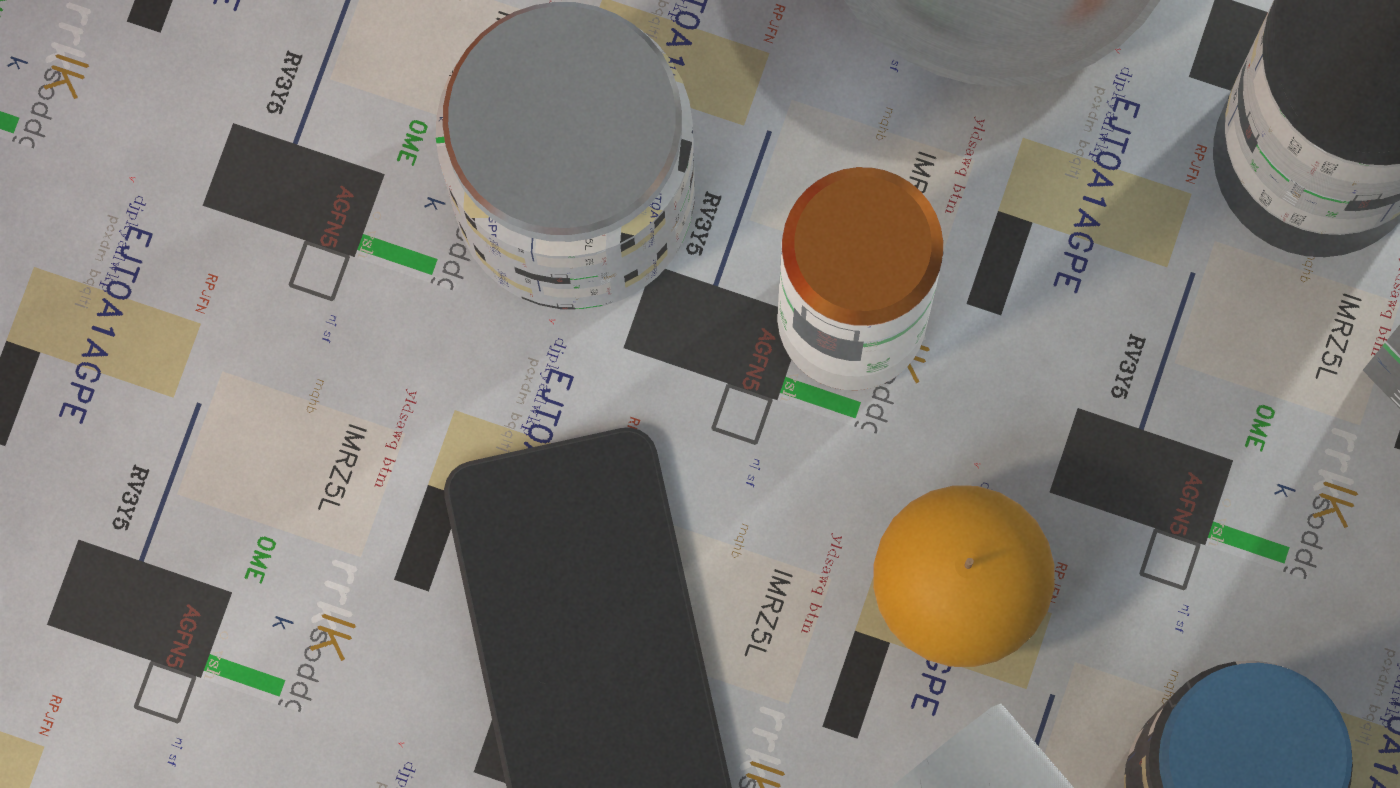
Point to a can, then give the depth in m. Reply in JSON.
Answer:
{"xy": [858, 277], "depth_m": 1.444}

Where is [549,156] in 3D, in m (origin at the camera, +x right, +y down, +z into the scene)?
(-0.050, -0.079, 1.464)

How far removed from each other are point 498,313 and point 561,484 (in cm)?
6.8

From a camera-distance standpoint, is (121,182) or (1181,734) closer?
(1181,734)

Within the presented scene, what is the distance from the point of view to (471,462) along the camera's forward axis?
156.3 cm

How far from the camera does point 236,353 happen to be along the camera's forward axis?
1.58 meters

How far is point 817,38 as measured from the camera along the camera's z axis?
62.81 inches

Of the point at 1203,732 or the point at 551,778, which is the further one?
the point at 551,778

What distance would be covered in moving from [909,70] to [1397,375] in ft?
0.68

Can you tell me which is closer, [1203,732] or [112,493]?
[1203,732]

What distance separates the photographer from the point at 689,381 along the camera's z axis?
157.4 centimetres

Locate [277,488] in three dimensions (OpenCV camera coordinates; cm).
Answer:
(-15.0, 3.4, 156.9)

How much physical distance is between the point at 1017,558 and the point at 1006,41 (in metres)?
0.20

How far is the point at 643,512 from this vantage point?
5.113 feet

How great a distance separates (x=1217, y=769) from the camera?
1.43 metres

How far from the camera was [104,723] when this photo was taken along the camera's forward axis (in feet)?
5.10

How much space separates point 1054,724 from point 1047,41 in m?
0.24

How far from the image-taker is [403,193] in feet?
5.21
